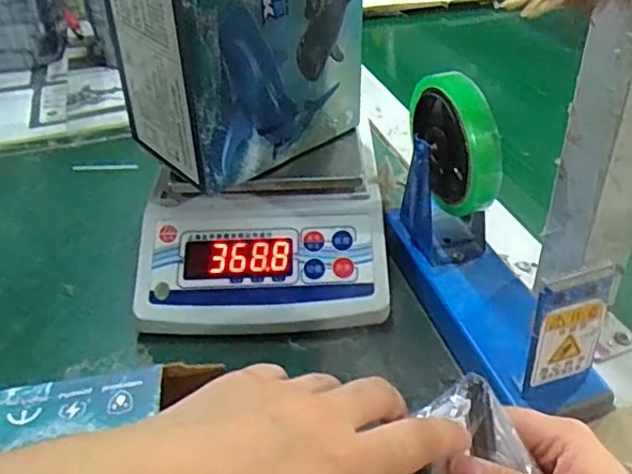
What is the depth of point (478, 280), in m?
0.356
